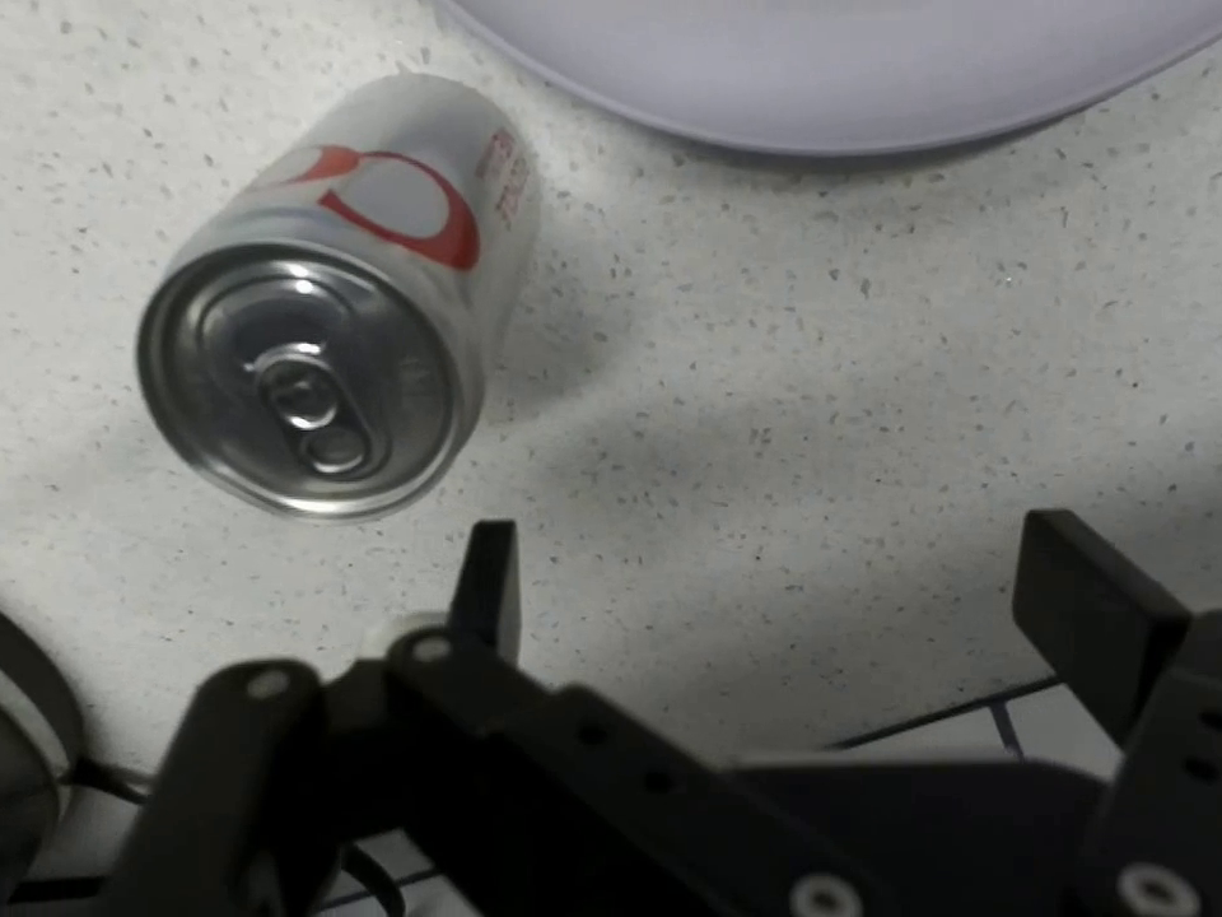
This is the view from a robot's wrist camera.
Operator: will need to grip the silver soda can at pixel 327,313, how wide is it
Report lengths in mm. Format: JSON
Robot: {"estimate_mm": 48}
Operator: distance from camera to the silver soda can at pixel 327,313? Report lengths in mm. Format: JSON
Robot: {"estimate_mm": 145}
